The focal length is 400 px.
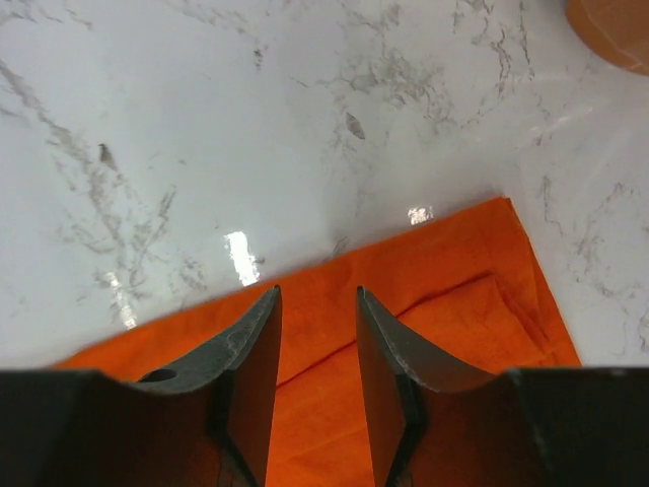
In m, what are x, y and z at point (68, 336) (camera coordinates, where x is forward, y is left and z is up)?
(0.226, 0.146, -0.053)

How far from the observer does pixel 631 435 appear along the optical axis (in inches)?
1.21

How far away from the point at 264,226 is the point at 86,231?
3.88 inches

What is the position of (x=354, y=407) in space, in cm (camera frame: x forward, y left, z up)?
(20.1, -1.6, -8.3)

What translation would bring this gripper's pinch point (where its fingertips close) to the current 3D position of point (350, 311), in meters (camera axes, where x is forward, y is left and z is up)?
(0.039, -0.015, -0.011)

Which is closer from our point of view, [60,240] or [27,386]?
[27,386]

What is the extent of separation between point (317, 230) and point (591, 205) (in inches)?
5.00

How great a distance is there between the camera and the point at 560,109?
0.17 metres

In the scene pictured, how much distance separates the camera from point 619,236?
180 mm

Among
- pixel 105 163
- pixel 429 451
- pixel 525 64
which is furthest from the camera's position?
pixel 105 163

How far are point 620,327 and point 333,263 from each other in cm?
14.1

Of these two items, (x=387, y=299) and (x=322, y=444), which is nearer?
(x=387, y=299)

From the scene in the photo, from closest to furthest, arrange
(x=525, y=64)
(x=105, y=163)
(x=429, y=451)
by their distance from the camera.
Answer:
(x=429, y=451), (x=525, y=64), (x=105, y=163)

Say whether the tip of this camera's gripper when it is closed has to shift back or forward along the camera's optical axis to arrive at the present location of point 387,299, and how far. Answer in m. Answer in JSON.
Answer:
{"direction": "forward", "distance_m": 0.032}

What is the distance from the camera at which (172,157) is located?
0.20 m

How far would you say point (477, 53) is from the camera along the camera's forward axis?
0.567 ft

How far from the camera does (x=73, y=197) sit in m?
0.21

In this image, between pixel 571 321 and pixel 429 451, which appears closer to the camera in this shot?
pixel 429 451

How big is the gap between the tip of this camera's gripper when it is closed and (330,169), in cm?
7.0

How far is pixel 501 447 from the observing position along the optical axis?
0.120 ft

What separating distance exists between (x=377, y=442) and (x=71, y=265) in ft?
0.65

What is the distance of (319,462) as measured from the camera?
0.22 metres

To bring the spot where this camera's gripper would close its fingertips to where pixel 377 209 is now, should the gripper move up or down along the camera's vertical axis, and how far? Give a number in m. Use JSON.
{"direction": "up", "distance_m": 0.038}

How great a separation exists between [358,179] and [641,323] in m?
0.15

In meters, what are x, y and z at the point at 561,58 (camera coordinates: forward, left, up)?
(0.169, -0.103, 0.080)

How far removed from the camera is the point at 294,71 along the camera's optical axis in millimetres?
183

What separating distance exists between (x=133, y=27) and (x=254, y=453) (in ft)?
0.64
